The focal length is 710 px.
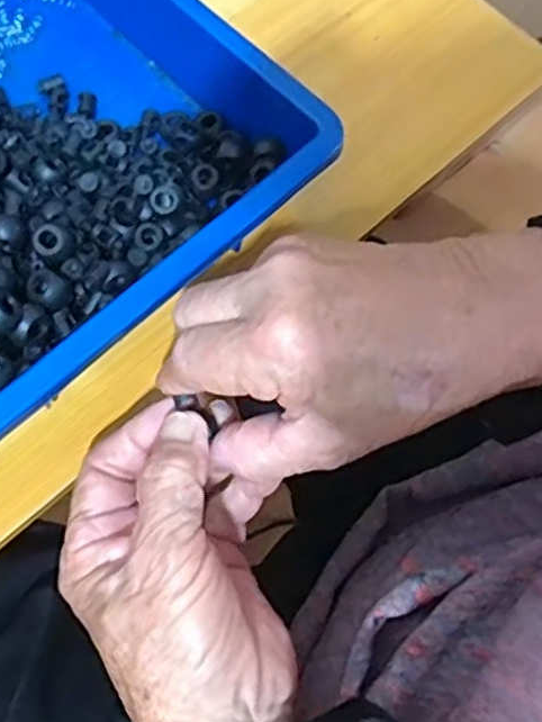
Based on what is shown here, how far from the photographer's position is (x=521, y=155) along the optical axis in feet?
3.388

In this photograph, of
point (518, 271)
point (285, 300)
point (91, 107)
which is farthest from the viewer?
point (91, 107)

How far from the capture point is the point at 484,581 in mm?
297

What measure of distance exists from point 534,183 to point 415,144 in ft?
2.256

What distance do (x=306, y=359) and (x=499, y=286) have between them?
0.082 meters

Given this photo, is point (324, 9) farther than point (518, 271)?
Yes

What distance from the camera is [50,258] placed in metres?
0.297

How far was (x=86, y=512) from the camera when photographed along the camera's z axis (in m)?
0.294

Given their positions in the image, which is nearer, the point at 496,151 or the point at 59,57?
the point at 59,57

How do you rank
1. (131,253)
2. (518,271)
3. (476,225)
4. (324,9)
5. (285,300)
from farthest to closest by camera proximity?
(476,225) → (324,9) → (131,253) → (518,271) → (285,300)

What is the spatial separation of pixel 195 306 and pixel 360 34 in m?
0.256

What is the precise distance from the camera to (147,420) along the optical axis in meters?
0.304

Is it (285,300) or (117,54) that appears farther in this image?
(117,54)

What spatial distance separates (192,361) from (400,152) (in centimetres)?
21.5

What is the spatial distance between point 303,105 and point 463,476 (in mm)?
213

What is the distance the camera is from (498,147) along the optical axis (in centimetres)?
102.8

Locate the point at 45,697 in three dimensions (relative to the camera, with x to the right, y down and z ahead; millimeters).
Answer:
(-113, 165, 369)

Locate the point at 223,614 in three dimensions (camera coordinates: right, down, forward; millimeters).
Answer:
(-18, 87, 262)

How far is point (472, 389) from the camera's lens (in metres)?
0.265

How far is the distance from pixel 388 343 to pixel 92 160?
0.611ft

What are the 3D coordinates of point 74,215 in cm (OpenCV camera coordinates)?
(-9.1, -6.7, 31.9)

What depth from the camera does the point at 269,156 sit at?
34.3 centimetres

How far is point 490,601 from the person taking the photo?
29.8cm
